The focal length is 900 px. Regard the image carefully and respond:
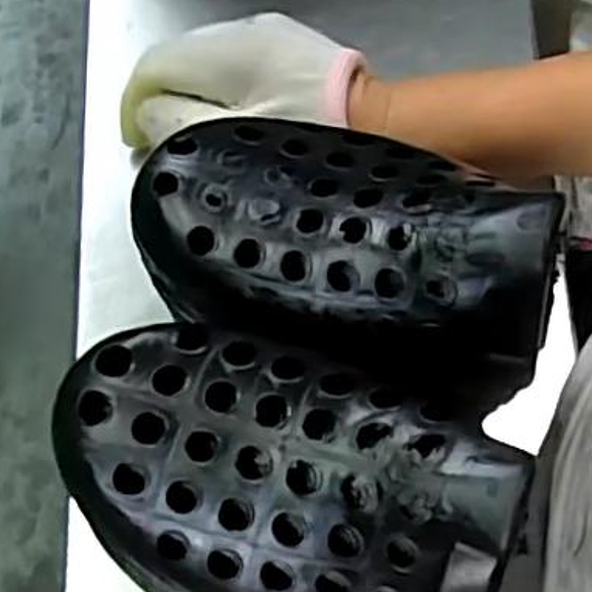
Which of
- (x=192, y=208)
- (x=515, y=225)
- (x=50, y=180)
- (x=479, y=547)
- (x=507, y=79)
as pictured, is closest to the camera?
(x=479, y=547)

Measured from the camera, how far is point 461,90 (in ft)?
1.33

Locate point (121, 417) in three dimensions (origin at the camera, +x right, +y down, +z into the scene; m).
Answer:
(-0.051, 0.036, 0.265)

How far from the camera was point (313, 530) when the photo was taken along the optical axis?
10.05 inches

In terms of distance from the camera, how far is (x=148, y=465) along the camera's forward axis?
10.35 inches

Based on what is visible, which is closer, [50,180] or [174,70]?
[174,70]

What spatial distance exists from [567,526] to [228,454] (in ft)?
0.56

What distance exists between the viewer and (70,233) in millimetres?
471

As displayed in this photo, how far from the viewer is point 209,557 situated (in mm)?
262

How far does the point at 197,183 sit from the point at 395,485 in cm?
12.0

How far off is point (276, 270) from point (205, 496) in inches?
2.98

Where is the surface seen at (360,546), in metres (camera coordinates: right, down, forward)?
(0.018, 0.071, 0.251)

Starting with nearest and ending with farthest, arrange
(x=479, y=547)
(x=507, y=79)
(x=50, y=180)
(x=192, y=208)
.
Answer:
(x=479, y=547) → (x=192, y=208) → (x=507, y=79) → (x=50, y=180)

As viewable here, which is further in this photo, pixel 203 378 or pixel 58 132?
pixel 58 132

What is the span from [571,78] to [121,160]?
0.725 feet

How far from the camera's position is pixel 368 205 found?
0.952 feet

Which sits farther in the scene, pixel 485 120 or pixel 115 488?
pixel 485 120

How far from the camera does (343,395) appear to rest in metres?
0.26

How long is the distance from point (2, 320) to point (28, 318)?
12 mm

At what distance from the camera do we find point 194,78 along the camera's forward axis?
0.42m

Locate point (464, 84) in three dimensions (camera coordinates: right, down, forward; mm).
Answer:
(75, -94, 405)

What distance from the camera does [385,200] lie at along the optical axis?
0.29 m
